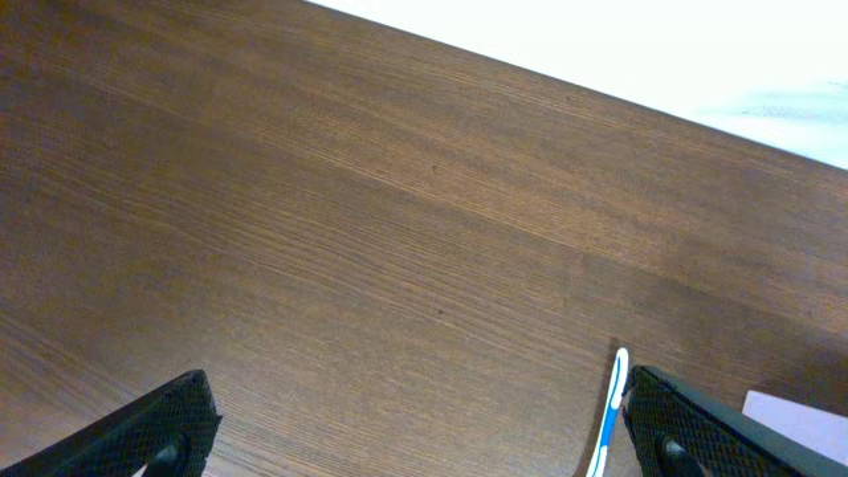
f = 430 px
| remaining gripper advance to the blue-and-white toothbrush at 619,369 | 21 centimeters |
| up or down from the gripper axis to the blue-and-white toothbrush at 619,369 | down |
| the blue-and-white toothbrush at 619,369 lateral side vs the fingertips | right |
